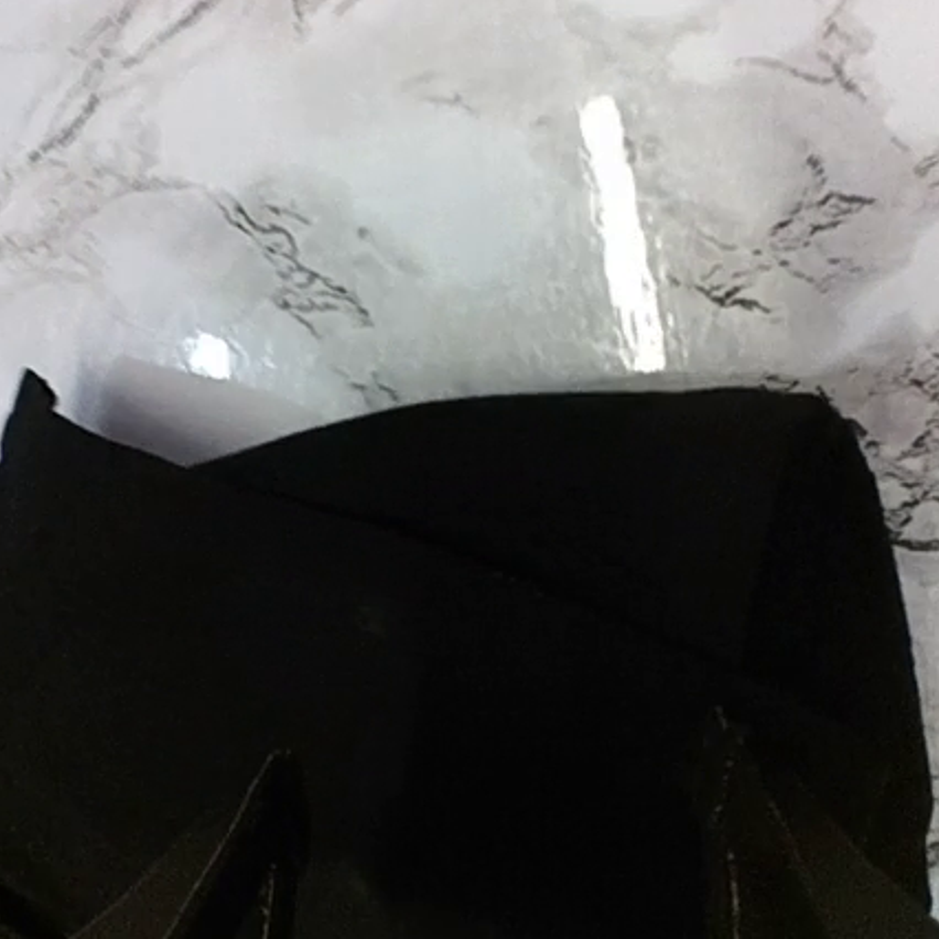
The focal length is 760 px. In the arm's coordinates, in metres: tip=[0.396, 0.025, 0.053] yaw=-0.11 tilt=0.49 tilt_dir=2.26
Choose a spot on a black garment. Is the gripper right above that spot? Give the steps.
Black garment: at (486, 618)
Going straight down, the gripper lands at: (539, 703)
Offset right in the image ≈ -0.010 m
Offset up in the image ≈ 0.014 m
Image right, in the arm's axes = (cos(yaw), sin(yaw)) = (cos(-0.11), sin(-0.11)) = (0.994, -0.110)
Image up, in the arm's axes = (-sin(yaw), cos(yaw)) = (0.110, 0.994)
Move = offset right × image right + offset up × image up = -0.010 × (0.994, -0.110) + 0.014 × (0.110, 0.994) = (-0.008, 0.015) m
Target = tip + move = (0.396, 0.025) + (-0.008, 0.015) = (0.388, 0.040) m
Length of the move = √((-0.008)² + 0.015²) = 0.017 m
Lined up (within 0.02 m)? 0.017 < 0.02, so yes
